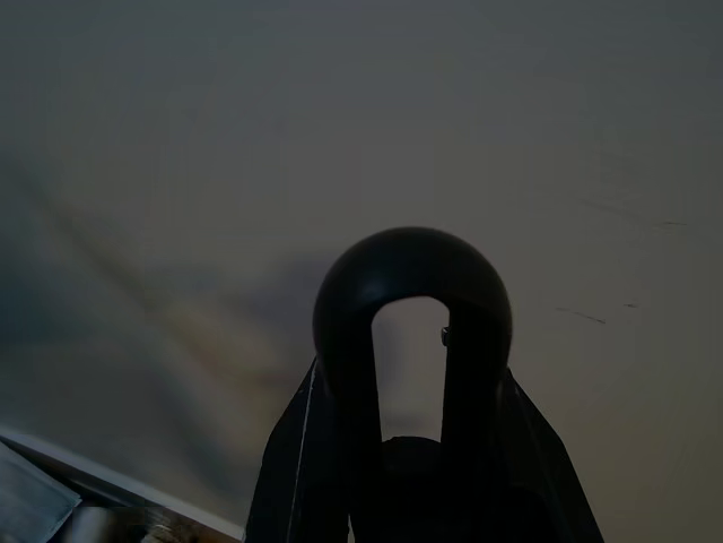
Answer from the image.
Range to the spot at pixel (339, 377)? Roughly is fine.
0.07 m.

Estimate depth: the spot at pixel (301, 444). Roughly is fine.
0.07 m.

What is the distance between the camera and the spot at pixel (543, 462)? Roughly is fine.
0.07 m.

If I drew a straight line from the spot at pixel (290, 432) to the spot at pixel (383, 289), how long would it be? Roughly is fine.
0.03 m.

